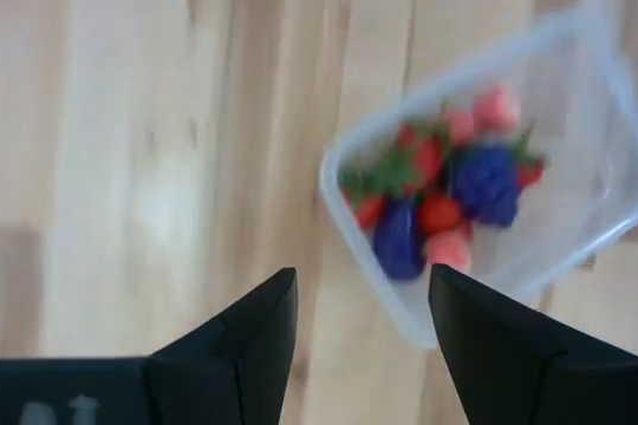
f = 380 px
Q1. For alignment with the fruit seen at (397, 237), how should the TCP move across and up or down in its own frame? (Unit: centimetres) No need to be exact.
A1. The gripper should go 3 cm to the right and 4 cm down.

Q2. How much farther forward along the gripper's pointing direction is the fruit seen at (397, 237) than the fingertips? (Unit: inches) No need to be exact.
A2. Roughly 5 in.

